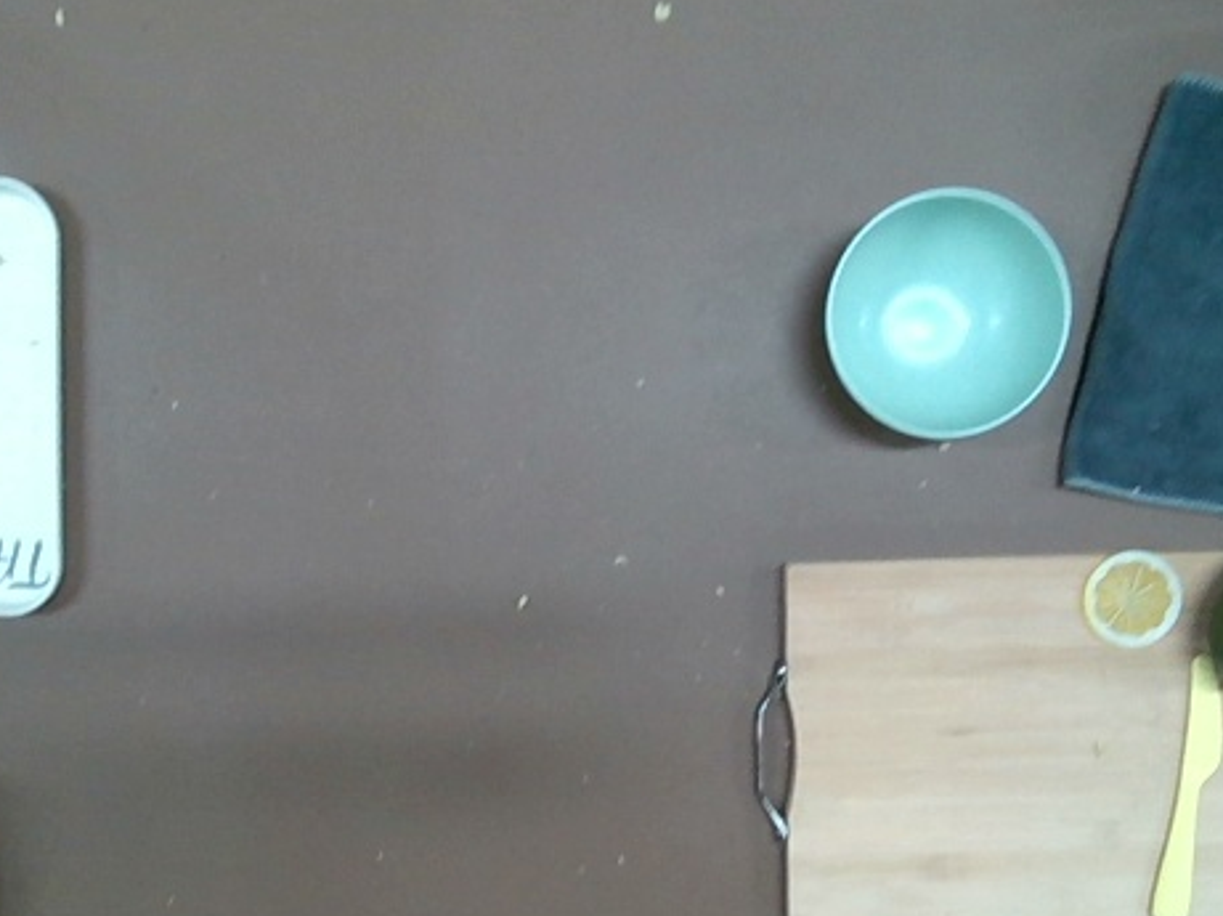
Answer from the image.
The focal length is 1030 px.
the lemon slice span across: 5.9 cm
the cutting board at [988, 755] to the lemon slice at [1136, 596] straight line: 13.0 cm
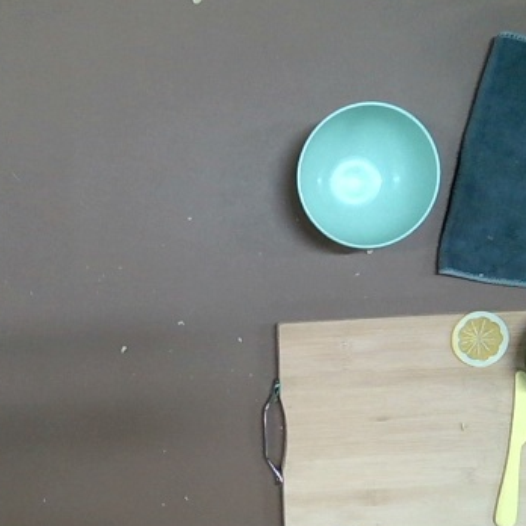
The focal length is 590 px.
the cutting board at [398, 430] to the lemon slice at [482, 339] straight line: 12.7 cm
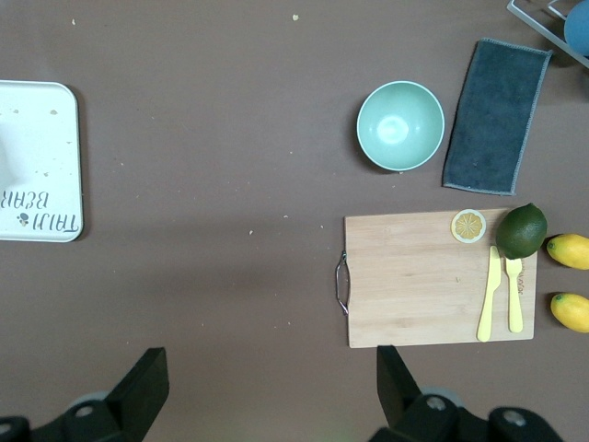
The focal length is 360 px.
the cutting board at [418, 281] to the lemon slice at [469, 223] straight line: 13.0 cm
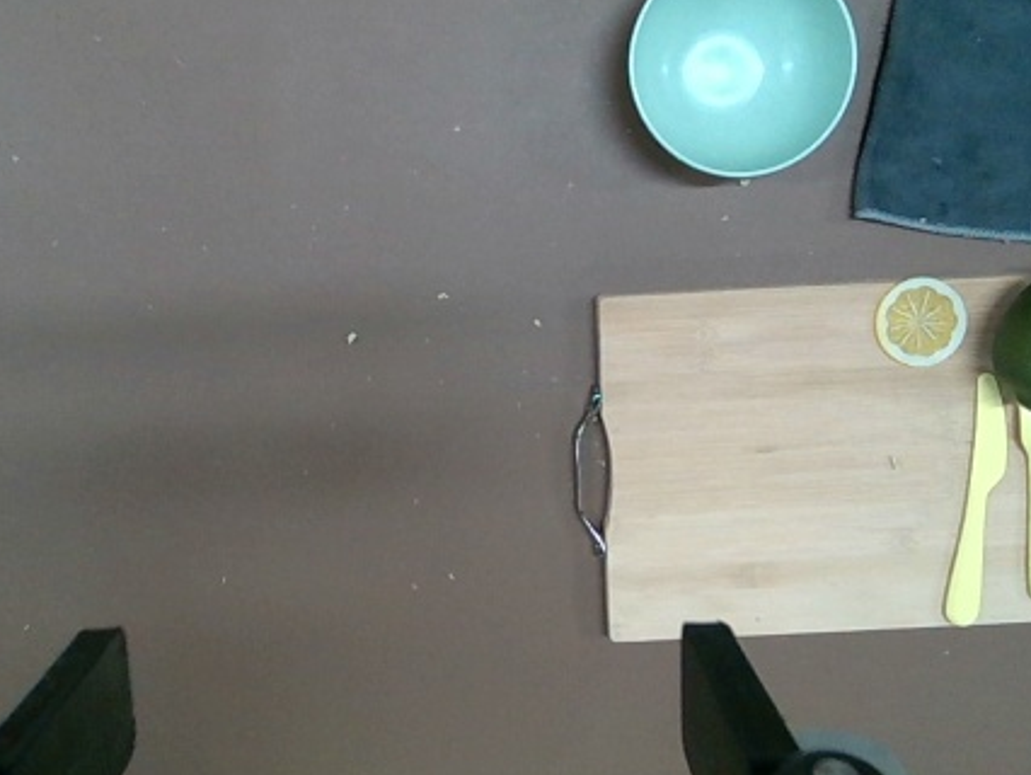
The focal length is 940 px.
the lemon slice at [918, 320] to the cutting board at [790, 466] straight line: 12.4 cm
